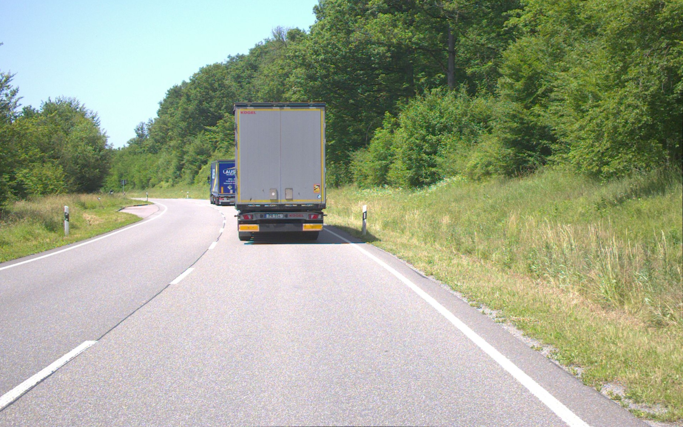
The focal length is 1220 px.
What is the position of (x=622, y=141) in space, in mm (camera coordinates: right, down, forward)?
(6363, -1508, 27378)

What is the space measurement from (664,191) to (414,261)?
20.7 feet

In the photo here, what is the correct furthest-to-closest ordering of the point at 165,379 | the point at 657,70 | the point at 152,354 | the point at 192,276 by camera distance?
1. the point at 657,70
2. the point at 192,276
3. the point at 152,354
4. the point at 165,379

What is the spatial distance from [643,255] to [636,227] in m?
5.05

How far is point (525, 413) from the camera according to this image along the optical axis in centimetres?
835

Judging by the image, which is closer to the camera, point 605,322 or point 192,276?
point 605,322

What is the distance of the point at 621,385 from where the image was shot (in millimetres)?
9599

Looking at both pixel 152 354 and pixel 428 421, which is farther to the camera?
pixel 152 354

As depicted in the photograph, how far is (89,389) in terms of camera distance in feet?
30.9

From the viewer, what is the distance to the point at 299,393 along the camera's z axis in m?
9.27

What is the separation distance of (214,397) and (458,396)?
1.84m

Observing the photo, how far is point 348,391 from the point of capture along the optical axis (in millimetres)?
9356

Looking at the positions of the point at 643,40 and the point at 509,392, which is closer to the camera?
the point at 509,392

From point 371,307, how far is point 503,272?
7573 millimetres

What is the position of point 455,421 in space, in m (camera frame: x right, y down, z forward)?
(0.78, 1.41, 8.16)

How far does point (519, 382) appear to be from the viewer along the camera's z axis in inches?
388

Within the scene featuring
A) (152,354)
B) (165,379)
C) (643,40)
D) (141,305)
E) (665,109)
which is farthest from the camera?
(643,40)

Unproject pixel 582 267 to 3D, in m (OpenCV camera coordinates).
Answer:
(3.90, 0.93, 19.53)

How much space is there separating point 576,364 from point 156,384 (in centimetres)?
369

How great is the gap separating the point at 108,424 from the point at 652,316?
8.81 meters

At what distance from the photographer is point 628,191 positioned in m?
30.1

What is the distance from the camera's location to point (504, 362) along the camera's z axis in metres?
10.9

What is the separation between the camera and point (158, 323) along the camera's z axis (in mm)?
14201
